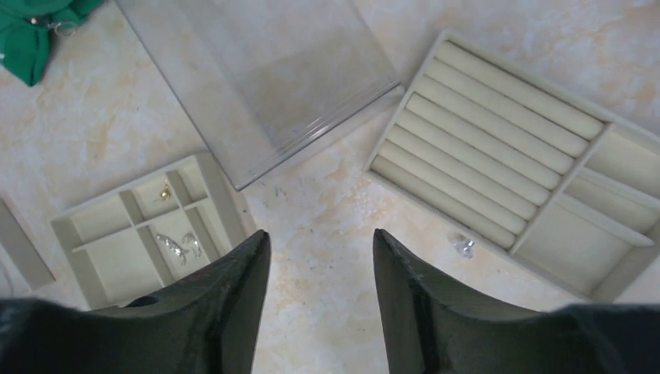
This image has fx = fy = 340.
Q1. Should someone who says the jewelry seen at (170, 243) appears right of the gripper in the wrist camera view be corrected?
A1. yes

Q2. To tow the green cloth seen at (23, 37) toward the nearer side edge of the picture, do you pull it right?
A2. no

